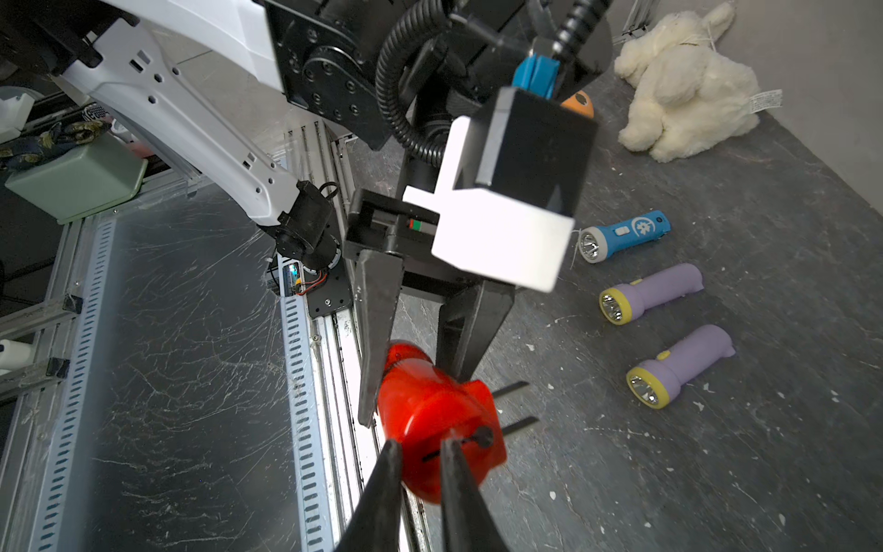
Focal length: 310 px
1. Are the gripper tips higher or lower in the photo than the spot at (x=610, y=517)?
Higher.
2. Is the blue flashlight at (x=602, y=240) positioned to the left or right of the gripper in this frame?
Right.
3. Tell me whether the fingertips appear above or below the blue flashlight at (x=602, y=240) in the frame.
Below.
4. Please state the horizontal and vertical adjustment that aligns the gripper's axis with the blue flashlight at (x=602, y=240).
23.8 centimeters right; 5.9 centimeters down.
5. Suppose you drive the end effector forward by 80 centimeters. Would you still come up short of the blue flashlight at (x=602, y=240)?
No.
